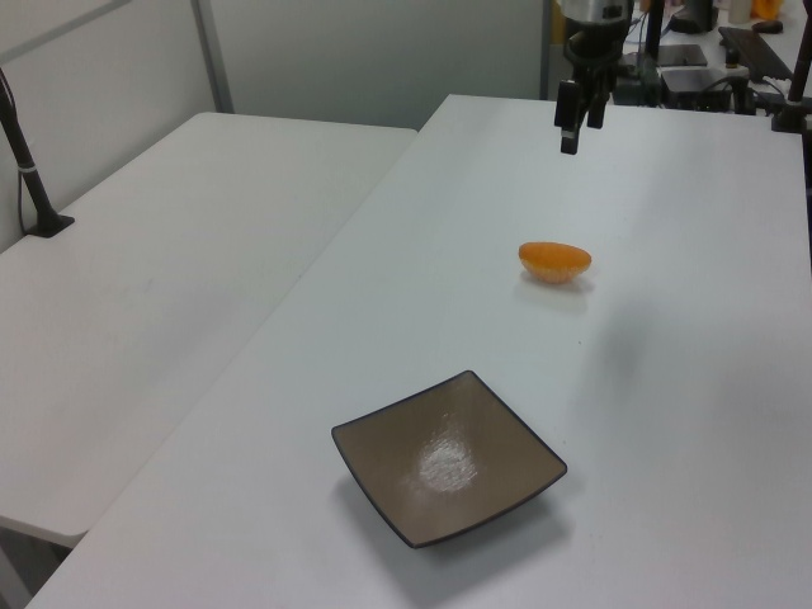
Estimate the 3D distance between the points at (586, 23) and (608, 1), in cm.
4.0
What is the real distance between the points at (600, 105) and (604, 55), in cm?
12.2
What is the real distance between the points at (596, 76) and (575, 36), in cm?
7.1
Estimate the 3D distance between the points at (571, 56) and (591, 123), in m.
0.143
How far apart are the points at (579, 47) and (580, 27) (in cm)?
3.2
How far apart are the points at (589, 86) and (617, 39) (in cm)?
6.6
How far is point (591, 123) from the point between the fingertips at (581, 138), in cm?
4.4
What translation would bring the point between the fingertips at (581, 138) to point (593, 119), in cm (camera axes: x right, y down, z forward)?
2.1, -3.2, 2.3
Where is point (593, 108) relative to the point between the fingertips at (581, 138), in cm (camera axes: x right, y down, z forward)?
1.9, -4.6, 1.4
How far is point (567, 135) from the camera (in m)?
1.018
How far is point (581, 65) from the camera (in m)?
0.973
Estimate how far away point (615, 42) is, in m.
0.958
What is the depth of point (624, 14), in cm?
93.2
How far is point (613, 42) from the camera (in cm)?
95.5
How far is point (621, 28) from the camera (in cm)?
95.5
